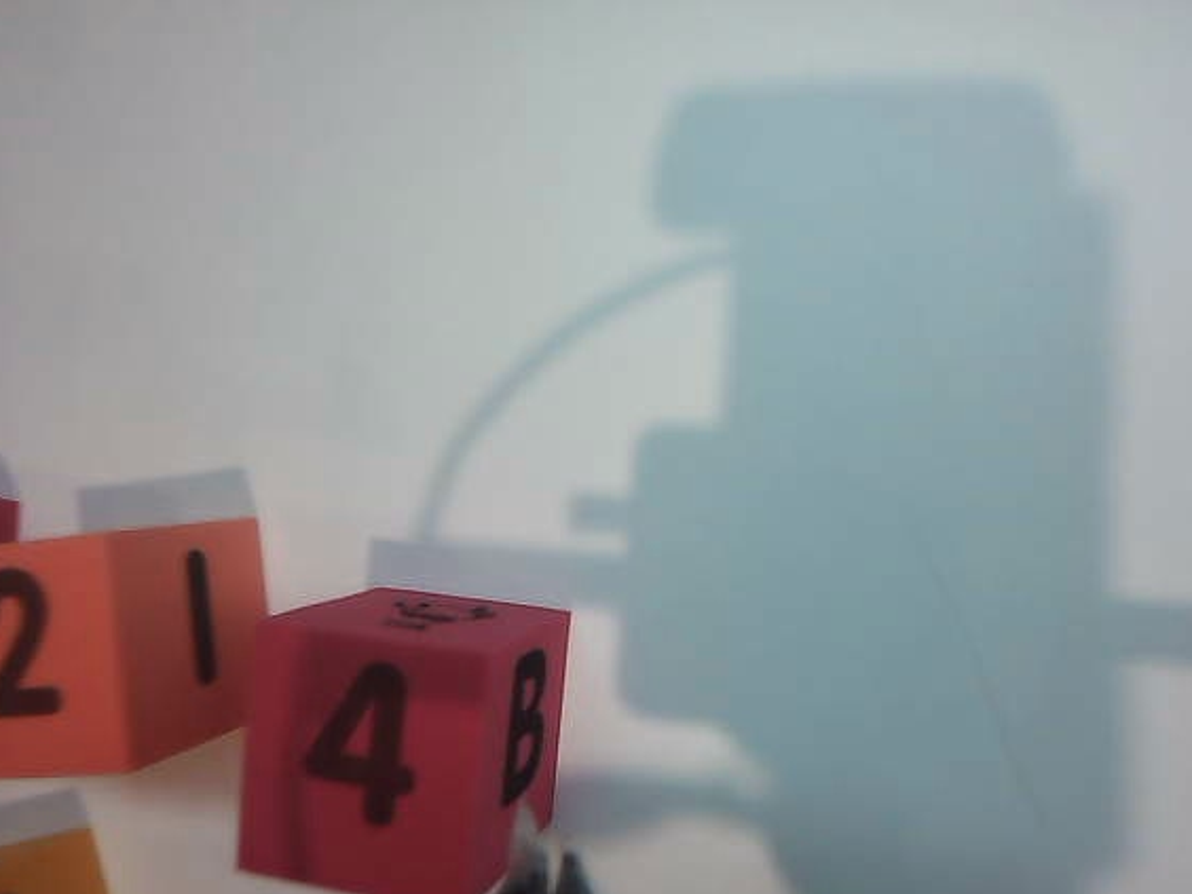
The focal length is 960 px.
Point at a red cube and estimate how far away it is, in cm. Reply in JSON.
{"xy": [402, 745], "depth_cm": 18.1}
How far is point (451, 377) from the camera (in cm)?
23.2
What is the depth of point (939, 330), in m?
0.21
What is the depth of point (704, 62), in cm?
21.6
